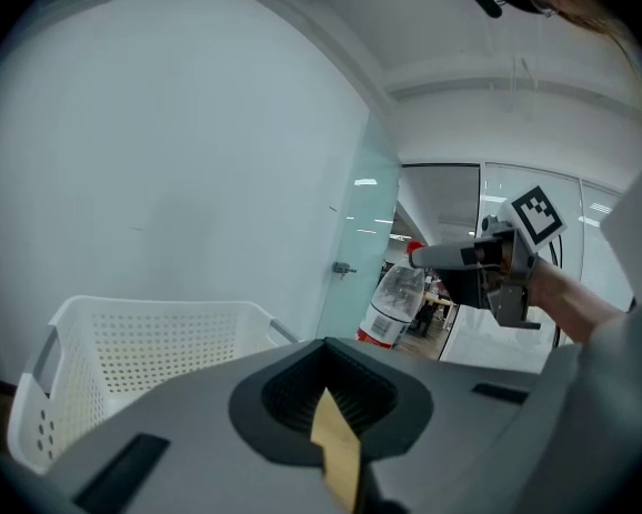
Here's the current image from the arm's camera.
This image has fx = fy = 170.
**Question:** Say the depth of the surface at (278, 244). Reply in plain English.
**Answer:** The camera is separated from the surface at (278, 244) by 928mm.

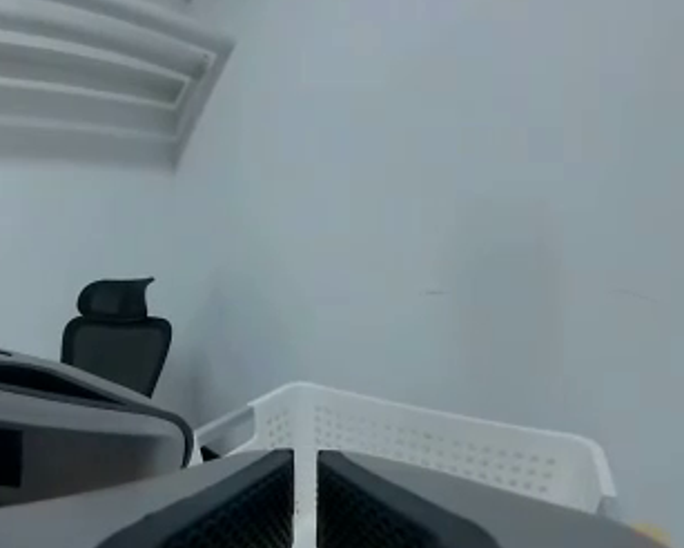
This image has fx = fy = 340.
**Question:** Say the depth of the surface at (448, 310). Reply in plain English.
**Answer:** The camera is separated from the surface at (448, 310) by 812mm.

